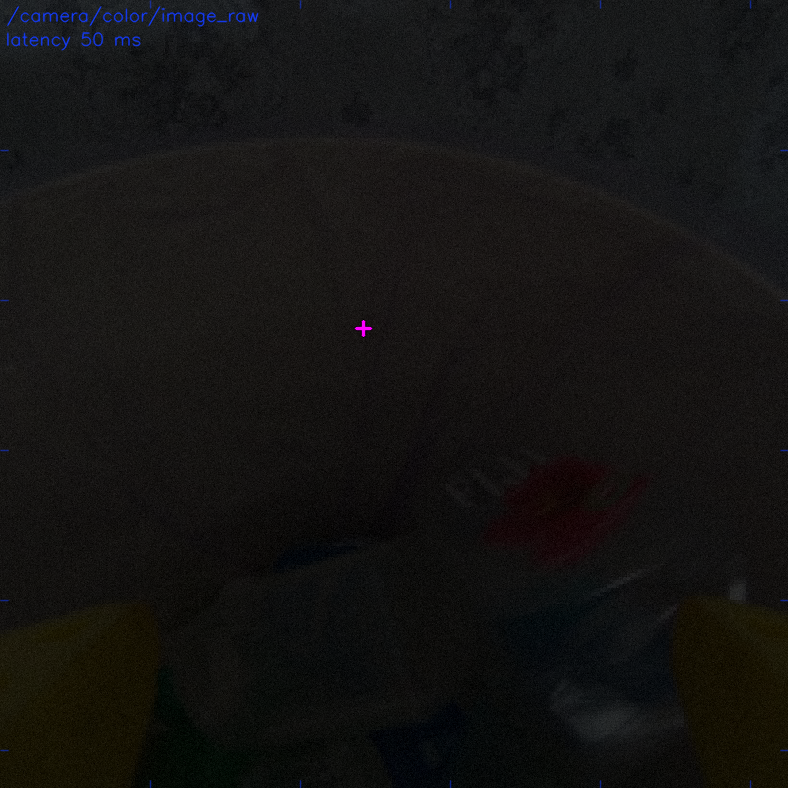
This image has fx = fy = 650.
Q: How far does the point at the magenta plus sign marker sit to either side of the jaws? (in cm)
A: 1.8 to the left
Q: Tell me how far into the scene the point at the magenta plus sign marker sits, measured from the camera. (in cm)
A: 23.3
